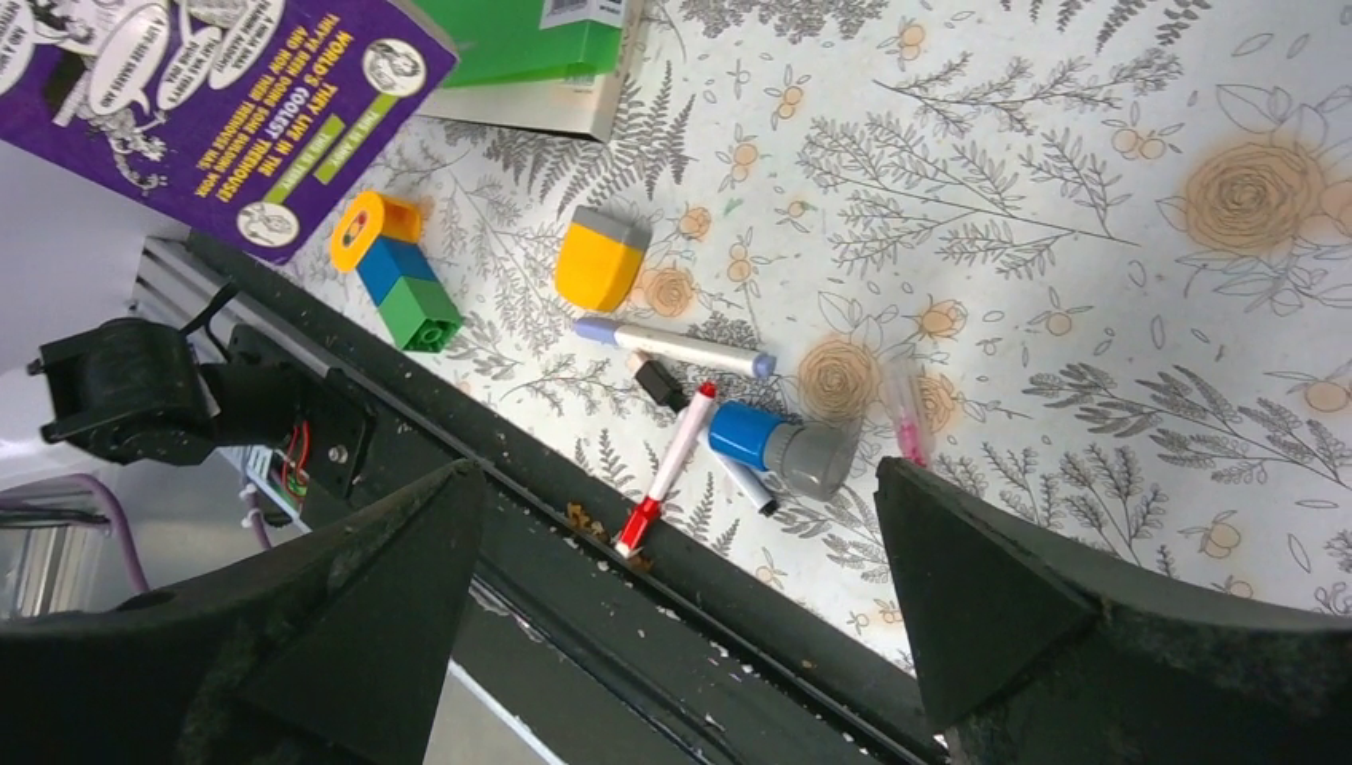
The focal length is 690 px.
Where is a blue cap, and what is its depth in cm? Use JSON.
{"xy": [743, 426], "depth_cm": 32.9}
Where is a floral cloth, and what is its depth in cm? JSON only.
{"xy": [1011, 192], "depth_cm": 29.7}
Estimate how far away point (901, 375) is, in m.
0.31
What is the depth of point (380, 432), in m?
0.50
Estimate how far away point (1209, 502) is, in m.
0.26
